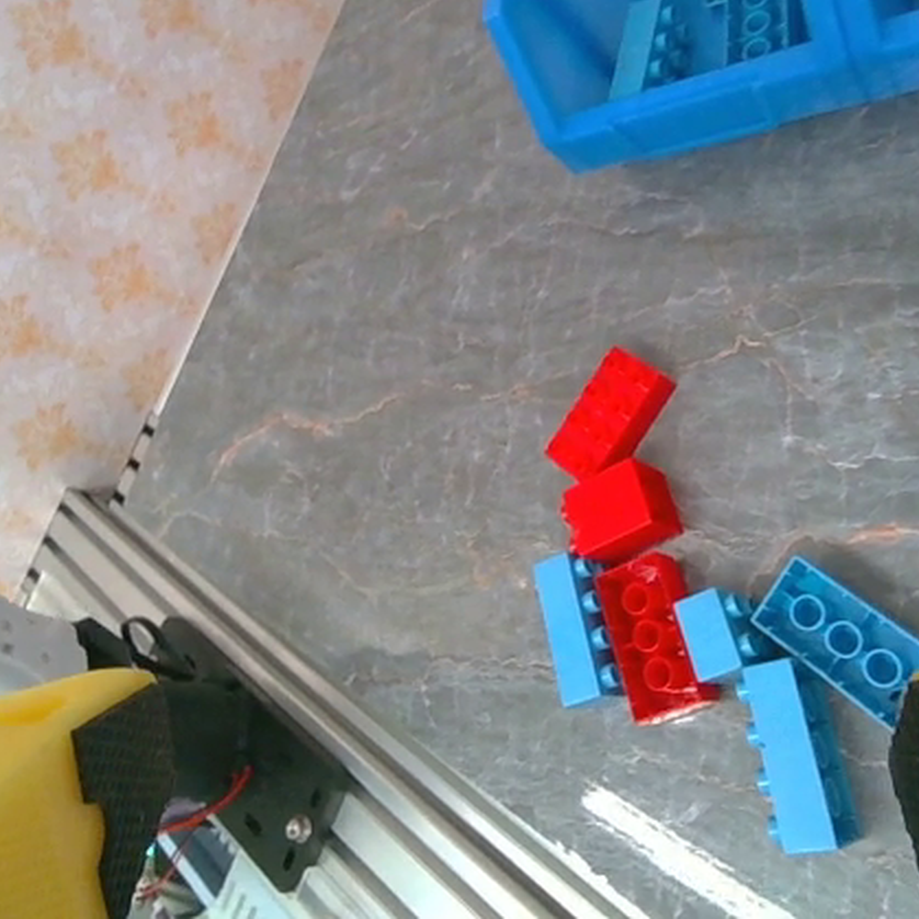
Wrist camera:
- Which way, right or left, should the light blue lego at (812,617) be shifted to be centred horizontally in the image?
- Left.
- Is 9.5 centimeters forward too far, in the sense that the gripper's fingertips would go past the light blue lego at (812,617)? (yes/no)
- No.
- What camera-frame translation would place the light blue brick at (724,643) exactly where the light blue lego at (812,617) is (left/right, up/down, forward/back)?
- Right by 3.4 centimeters, up by 1.0 centimeters, forward by 0.1 centimeters.
